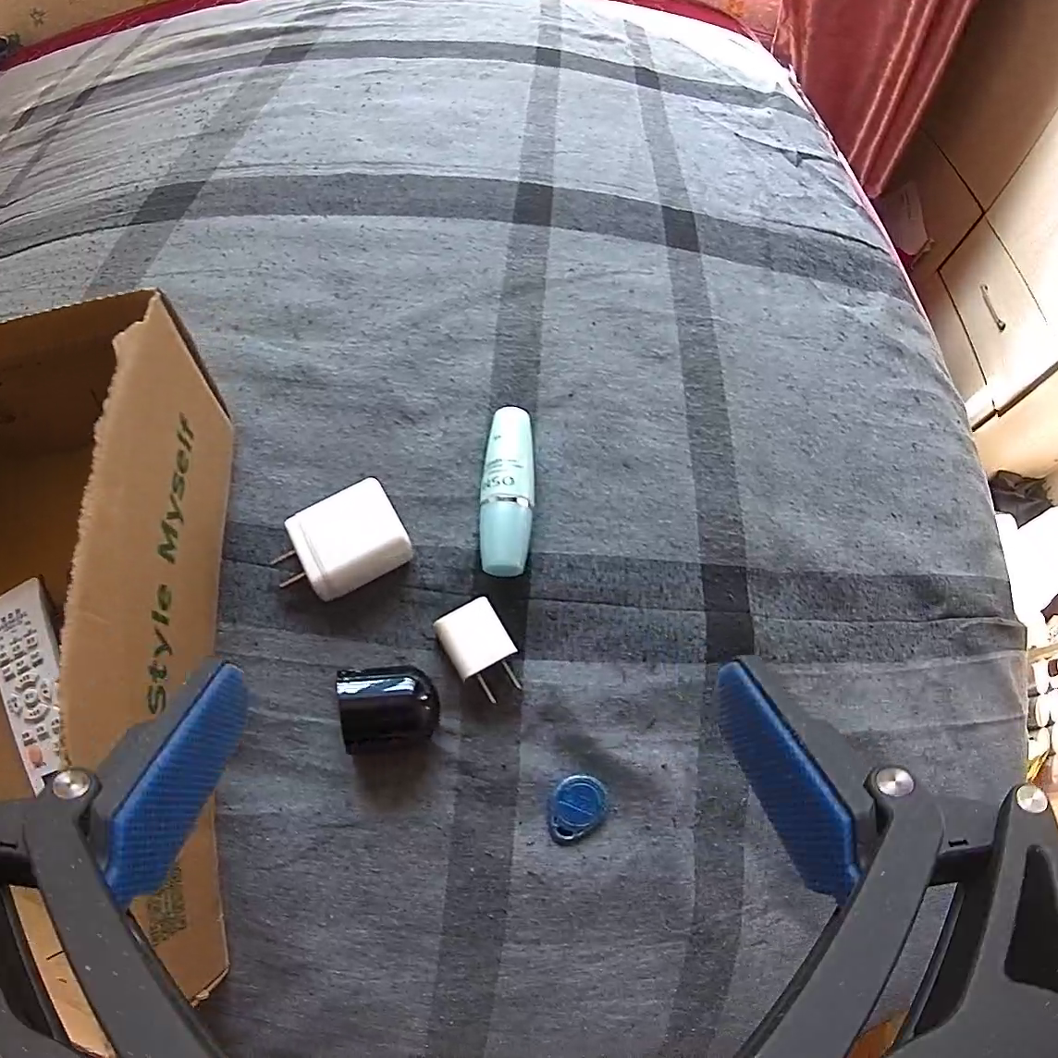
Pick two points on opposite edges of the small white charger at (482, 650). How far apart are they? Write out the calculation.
Real size: about 2.8 cm
Endpoints: (454, 668), (509, 635)
Size in pixels = sqrt((509 - 454)^2 + (668 - 635)^2) = 64 px
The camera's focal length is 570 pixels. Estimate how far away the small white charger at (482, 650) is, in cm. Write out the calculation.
Distance = focal length * real size / size in pixels = 570 * 2.8 / 64 = 24.9 cm
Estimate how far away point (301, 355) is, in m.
0.32
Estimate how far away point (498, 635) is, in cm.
24.7
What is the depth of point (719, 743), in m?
0.24
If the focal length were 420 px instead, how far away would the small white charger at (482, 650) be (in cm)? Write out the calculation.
Distance = focal length * real size / size in pixels = 420 * 2.8 / 64 = 18.4 cm
